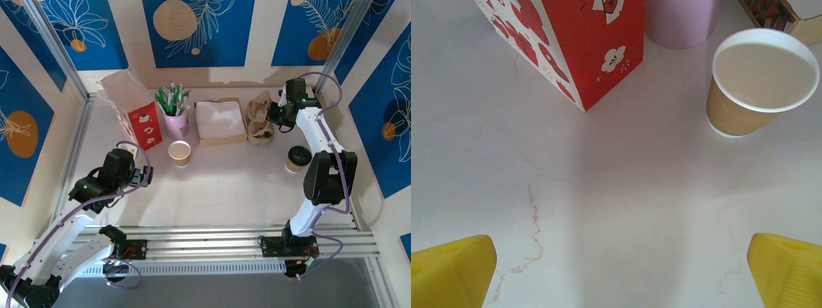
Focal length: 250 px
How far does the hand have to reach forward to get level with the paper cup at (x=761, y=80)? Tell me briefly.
208 mm along the approach axis.
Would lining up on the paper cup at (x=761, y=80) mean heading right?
Yes.
